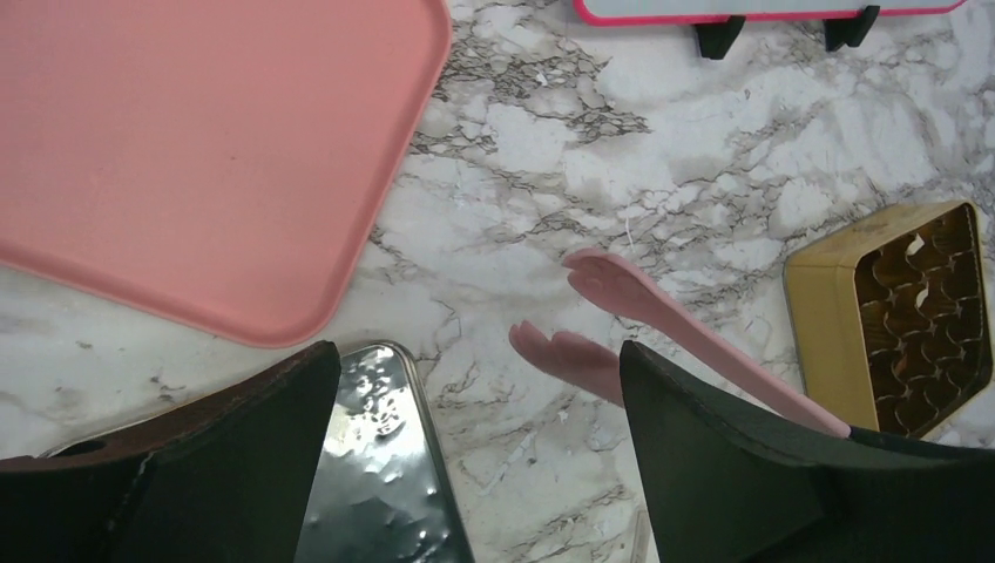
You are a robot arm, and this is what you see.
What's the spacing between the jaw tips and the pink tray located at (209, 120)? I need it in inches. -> 7.8 inches
